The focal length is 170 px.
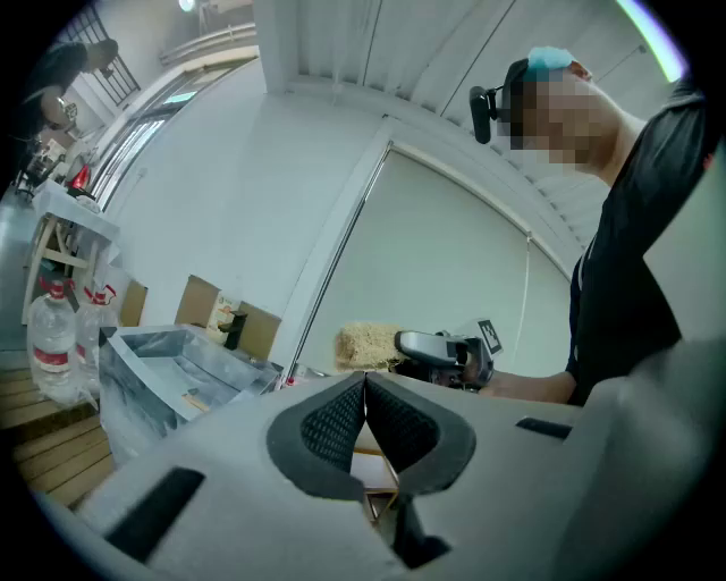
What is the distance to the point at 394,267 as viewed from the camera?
45.73 inches

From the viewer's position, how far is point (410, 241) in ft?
3.967

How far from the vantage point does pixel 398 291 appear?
1148 millimetres

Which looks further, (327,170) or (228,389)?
(327,170)

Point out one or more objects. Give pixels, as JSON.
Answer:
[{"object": "sink", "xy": [171, 364]}]

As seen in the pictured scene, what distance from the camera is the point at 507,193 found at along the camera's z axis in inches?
53.18

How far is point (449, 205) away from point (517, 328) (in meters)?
1.371

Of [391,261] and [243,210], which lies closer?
[243,210]

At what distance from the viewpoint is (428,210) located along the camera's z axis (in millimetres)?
1281

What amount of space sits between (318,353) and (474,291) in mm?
1297

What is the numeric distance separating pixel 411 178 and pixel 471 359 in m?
1.535

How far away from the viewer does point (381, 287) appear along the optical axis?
1.129 m

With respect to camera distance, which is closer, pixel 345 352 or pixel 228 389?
pixel 345 352

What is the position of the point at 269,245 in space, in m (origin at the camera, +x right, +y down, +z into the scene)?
(-0.488, -0.224, 0.813)

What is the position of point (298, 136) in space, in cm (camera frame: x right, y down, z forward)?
(-45.6, -107.9, 93.5)

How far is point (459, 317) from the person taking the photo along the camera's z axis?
1226 millimetres

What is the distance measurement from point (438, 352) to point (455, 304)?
1.215 m

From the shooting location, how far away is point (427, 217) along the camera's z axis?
1268 millimetres
